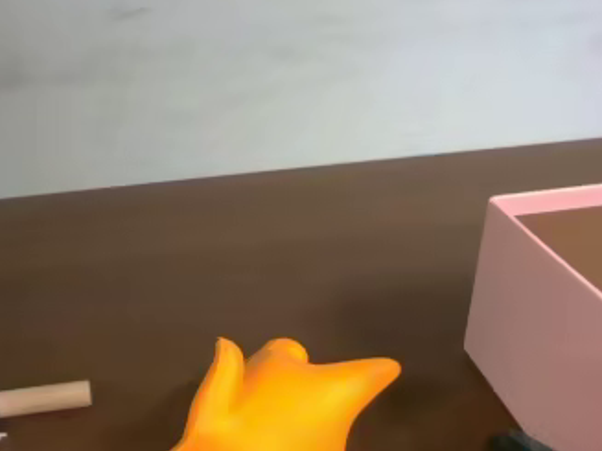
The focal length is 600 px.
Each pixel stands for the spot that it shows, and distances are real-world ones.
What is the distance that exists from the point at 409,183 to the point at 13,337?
1.257 feet

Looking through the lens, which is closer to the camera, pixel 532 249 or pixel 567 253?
pixel 532 249

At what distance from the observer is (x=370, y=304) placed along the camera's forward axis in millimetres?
420

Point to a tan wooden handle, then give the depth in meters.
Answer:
(48, 398), 0.317 meters

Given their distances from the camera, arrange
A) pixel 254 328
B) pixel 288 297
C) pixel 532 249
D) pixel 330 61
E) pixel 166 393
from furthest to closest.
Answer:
pixel 330 61 → pixel 288 297 → pixel 254 328 → pixel 166 393 → pixel 532 249

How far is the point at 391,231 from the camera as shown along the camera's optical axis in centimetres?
51.1

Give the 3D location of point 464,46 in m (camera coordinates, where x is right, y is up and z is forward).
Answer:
(0.152, 0.170, 0.611)

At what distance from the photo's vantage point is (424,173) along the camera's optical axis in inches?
24.09

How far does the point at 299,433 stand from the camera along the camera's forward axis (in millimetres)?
251

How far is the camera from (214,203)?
1.847 feet

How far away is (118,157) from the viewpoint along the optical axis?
1.930 ft

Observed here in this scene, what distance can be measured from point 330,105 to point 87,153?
0.247m

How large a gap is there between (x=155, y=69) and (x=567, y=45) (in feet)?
1.306

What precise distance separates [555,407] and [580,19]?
0.442 metres

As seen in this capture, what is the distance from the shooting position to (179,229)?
1.703 ft

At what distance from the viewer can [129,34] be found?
54.0cm

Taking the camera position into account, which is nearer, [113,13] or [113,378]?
[113,378]

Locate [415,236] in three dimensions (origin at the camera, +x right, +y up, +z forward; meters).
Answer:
(0.089, -0.010, 0.504)
